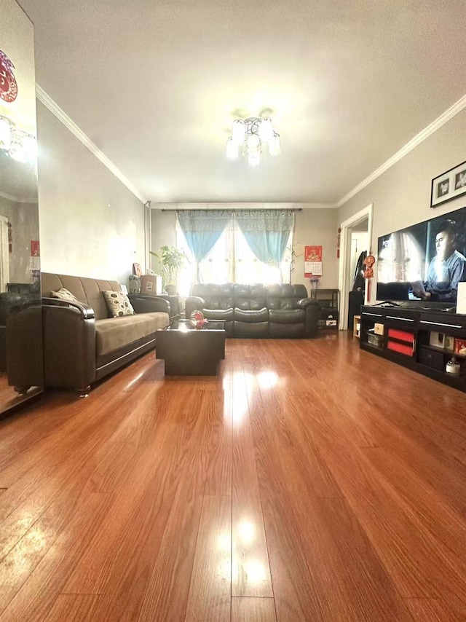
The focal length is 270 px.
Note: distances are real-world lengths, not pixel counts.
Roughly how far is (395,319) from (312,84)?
237cm

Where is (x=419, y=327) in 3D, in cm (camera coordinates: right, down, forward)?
(174, 15, 251)

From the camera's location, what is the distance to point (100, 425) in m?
1.46

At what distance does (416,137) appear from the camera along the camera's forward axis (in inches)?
121

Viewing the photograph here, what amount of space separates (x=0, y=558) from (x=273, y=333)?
155 inches

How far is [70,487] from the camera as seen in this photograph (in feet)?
3.24

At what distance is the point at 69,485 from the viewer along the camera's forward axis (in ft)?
3.28

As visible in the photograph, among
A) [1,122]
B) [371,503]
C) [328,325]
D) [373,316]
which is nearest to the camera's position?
[371,503]

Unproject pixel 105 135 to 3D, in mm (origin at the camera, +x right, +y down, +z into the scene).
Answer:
(-1518, -2080, 3191)

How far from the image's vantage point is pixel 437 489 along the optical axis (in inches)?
39.3

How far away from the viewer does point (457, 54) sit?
1992 millimetres

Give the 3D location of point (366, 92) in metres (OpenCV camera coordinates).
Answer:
(1.20, -1.97, 2.42)

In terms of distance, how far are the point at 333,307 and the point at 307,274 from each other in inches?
34.9

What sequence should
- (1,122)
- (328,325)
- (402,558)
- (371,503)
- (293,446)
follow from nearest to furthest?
1. (402,558)
2. (371,503)
3. (293,446)
4. (1,122)
5. (328,325)

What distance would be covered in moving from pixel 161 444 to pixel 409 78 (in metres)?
3.29

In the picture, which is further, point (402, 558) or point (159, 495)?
point (159, 495)

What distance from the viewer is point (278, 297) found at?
5035 millimetres

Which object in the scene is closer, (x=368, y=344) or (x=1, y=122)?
(x=1, y=122)

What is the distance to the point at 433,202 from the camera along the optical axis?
2842 millimetres

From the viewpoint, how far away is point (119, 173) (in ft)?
13.9

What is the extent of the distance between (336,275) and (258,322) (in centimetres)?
234

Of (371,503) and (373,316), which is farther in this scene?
(373,316)

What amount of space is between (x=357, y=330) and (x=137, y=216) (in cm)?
452
